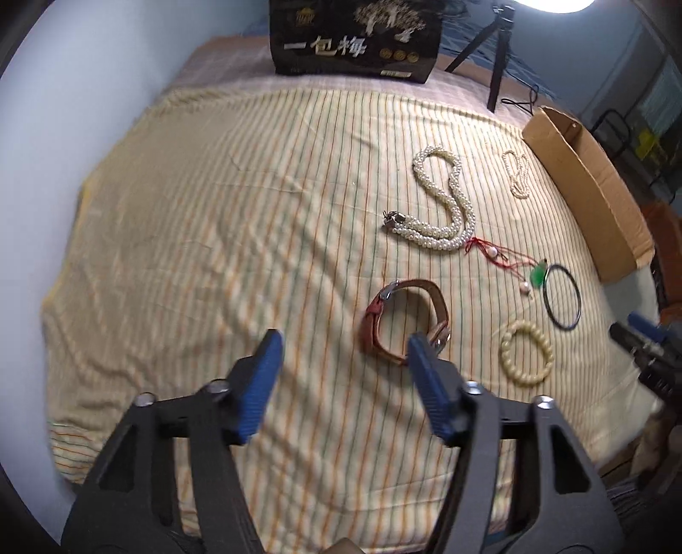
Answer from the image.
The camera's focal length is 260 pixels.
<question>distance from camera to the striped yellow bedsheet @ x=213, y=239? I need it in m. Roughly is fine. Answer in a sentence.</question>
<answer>The striped yellow bedsheet @ x=213, y=239 is at a depth of 0.19 m.</answer>
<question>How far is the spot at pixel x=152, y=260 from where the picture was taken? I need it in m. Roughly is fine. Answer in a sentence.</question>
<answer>From the viewpoint of this photo, the spot at pixel x=152, y=260 is 0.18 m away.</answer>
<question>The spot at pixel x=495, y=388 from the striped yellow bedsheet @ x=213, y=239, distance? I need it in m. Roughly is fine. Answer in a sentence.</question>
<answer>Measured point to point, the spot at pixel x=495, y=388 and the striped yellow bedsheet @ x=213, y=239 are 0.25 m apart.</answer>
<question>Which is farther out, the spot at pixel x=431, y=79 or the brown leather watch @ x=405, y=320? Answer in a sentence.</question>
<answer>Of the spot at pixel x=431, y=79 and the brown leather watch @ x=405, y=320, the more remote from the camera is the spot at pixel x=431, y=79.</answer>
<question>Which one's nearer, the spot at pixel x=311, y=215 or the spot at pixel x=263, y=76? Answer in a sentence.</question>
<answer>The nearer to the camera, of the spot at pixel x=311, y=215 and the spot at pixel x=263, y=76, is the spot at pixel x=311, y=215.</answer>
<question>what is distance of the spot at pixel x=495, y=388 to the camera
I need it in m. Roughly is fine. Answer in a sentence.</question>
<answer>In this image, the depth of the spot at pixel x=495, y=388 is roughly 0.16 m.</answer>
